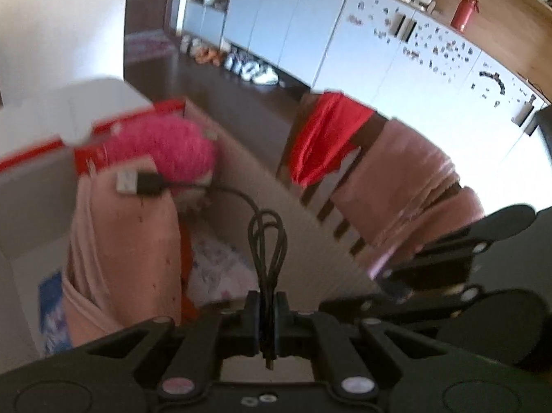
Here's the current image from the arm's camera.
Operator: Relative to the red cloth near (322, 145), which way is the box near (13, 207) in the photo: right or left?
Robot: Left.
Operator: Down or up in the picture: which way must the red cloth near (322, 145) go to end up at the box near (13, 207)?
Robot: Down.
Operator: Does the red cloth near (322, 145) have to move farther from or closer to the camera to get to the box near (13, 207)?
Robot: Closer.
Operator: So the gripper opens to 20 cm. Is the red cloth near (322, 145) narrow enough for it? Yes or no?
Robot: Yes.
